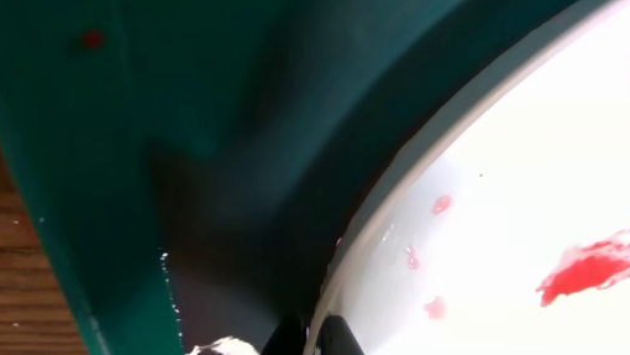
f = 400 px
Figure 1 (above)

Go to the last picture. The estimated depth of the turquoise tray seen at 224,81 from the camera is seven centimetres.
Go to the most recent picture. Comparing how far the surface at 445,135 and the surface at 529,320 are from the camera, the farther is the surface at 529,320.
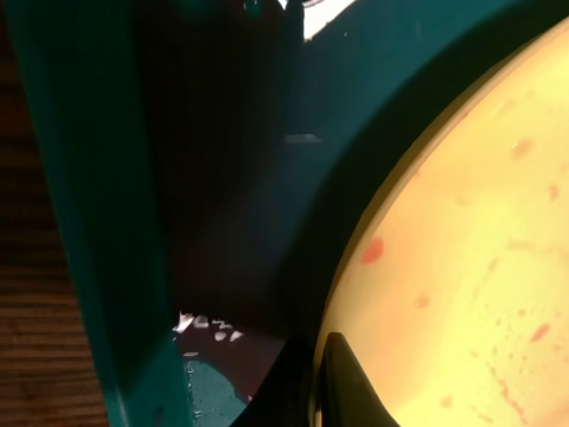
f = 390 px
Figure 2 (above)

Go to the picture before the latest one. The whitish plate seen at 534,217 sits nine centimetres from the camera.
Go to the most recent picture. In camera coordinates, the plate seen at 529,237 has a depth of ten centimetres.
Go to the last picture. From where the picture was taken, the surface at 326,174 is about nine centimetres away.
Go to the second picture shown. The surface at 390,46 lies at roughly eight centimetres from the camera.
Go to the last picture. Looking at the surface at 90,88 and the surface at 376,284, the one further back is the surface at 376,284.
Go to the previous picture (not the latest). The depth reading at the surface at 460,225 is nine centimetres.
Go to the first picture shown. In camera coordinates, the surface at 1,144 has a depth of seven centimetres.
